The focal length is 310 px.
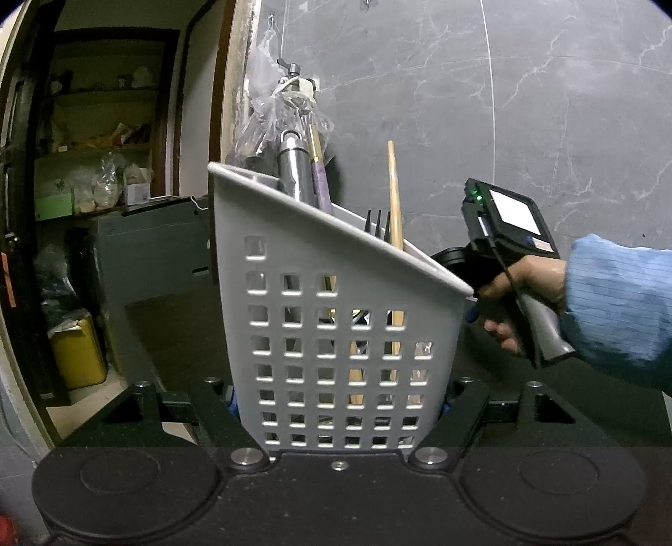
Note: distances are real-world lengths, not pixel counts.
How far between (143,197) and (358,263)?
1.95m

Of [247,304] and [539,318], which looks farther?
[539,318]

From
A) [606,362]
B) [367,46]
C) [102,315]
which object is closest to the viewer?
[606,362]

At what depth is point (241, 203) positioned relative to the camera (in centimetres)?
7.6

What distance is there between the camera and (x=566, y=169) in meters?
0.36

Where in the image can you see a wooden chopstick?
(395, 198)

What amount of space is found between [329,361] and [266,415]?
0.04 metres

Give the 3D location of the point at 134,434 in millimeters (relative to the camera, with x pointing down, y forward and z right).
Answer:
(37, 61, -53)

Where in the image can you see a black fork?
(377, 227)

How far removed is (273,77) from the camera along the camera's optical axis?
64.9 centimetres

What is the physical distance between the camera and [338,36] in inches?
23.43

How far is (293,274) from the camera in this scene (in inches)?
3.28

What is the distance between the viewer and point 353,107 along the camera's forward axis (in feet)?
2.04

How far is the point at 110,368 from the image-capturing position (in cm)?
137.8

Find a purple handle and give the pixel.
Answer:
[321, 185]

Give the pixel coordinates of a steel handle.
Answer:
[292,168]

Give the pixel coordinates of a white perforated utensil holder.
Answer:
(336,319)

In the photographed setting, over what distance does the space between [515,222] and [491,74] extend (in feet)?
1.13

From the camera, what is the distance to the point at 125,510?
0.04 m

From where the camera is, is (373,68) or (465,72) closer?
(465,72)

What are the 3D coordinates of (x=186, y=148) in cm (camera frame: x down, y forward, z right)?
(-78.2, 145.7, -85.0)

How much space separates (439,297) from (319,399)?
52mm

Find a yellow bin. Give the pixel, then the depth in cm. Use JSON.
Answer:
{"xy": [78, 353], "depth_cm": 112.5}
